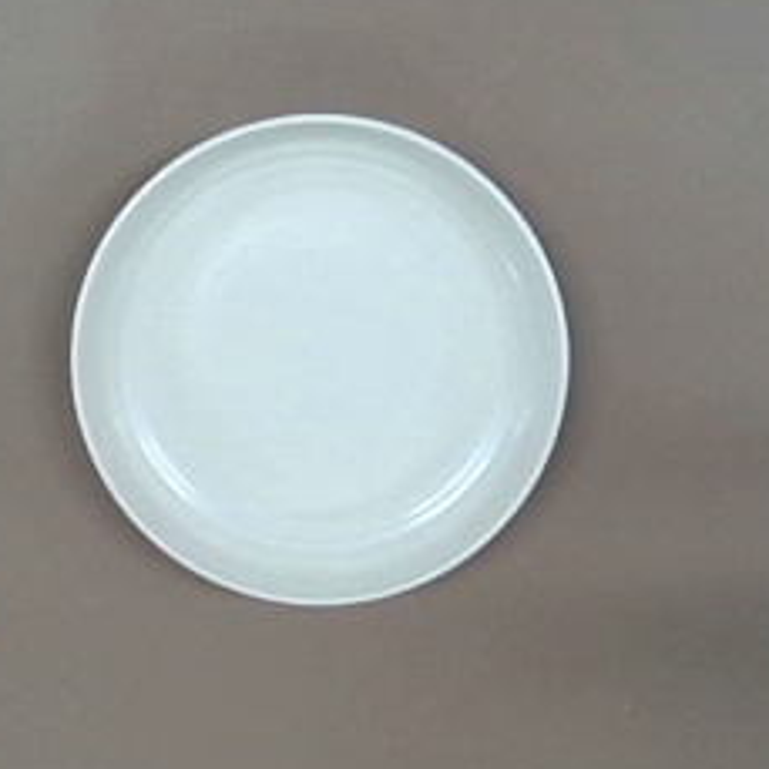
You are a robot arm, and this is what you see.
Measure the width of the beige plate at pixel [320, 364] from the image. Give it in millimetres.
200 millimetres

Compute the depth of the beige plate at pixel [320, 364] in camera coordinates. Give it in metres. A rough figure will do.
0.54 metres

